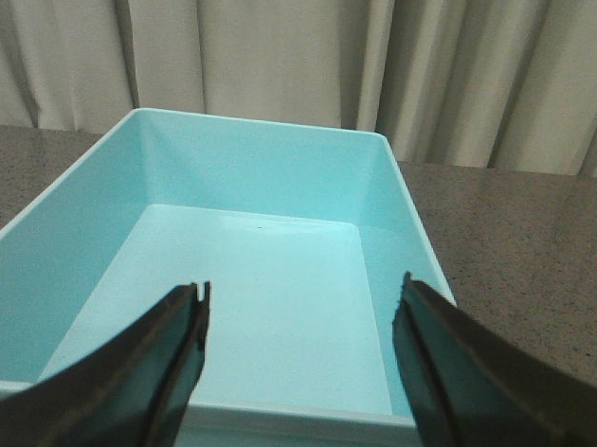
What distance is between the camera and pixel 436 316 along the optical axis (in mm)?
94

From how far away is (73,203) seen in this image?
317 millimetres

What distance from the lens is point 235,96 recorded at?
2.027ft

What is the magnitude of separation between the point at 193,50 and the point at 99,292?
1.129 feet

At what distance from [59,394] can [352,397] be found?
10.22 inches

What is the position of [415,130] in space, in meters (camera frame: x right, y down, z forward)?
(0.165, -0.132, 0.653)

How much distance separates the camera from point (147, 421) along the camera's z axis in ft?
0.28

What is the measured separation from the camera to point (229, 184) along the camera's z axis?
467mm

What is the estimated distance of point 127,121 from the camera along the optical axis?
0.40 metres

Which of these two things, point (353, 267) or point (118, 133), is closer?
point (118, 133)

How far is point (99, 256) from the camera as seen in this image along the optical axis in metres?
0.37

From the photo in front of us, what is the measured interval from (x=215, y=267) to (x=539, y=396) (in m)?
0.35

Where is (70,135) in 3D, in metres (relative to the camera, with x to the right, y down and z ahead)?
(-0.302, -0.116, 0.615)

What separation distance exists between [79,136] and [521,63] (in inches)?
23.50

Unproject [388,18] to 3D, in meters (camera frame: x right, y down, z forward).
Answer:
(0.110, -0.250, 0.559)

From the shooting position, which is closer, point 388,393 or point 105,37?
point 388,393

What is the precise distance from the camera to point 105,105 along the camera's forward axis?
2.004ft

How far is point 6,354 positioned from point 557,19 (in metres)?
0.68

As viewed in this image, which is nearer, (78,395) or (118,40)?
(78,395)

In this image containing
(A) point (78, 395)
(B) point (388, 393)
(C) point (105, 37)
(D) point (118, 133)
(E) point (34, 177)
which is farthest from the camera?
(C) point (105, 37)

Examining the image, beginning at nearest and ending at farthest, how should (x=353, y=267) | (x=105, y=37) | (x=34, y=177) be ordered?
(x=353, y=267) → (x=34, y=177) → (x=105, y=37)

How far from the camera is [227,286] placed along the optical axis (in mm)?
383

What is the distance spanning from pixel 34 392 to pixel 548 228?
56.1cm
